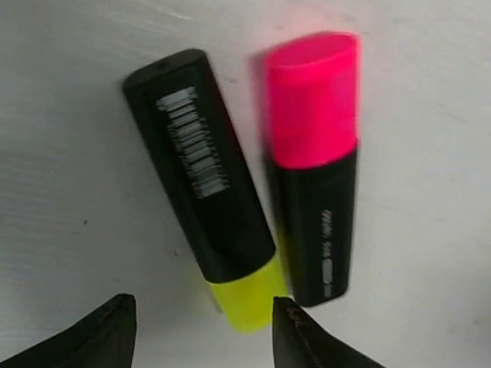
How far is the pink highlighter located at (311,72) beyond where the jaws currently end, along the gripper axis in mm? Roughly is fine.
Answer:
31 mm
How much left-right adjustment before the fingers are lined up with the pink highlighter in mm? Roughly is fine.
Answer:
right by 29 mm
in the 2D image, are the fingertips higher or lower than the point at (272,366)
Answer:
higher
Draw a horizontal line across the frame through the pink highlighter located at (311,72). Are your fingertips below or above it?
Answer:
below
